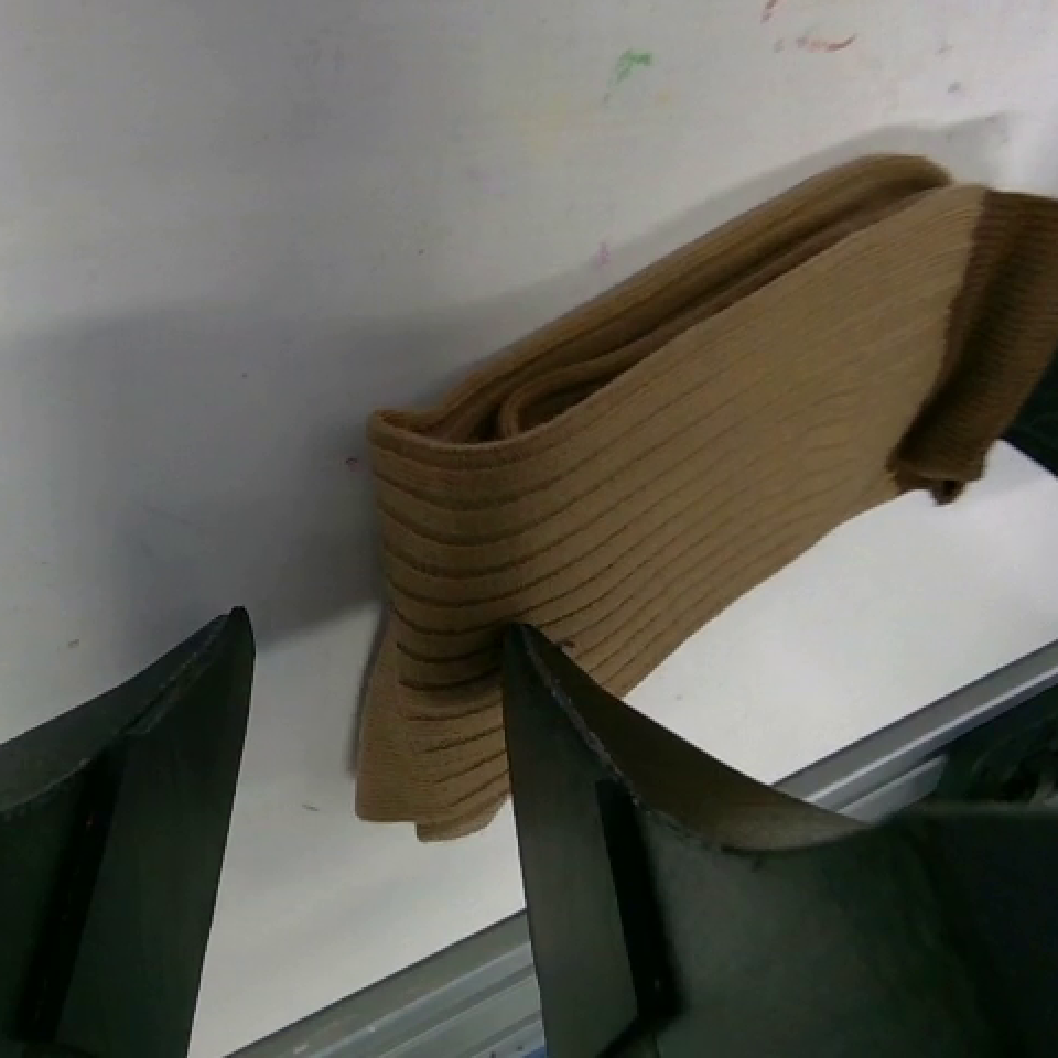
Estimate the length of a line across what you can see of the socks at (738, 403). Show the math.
Physical size ≈ 15.1 cm
Edges: (373, 658), (1035, 196)
Apparent size = √((1035 - 373)² + (658 - 196)²) = 807 px
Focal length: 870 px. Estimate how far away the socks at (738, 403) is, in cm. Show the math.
Distance from the camera = focal length · physical size / apparent size = 870 · 15.1 / 807 = 16.3 cm
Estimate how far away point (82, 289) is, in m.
0.118
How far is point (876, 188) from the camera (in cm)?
16.8
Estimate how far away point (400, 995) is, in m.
0.242
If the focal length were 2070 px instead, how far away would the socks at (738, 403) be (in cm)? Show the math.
Distance from the camera = focal length · physical size / apparent size = 2070 · 15.1 / 807 = 38.7 cm
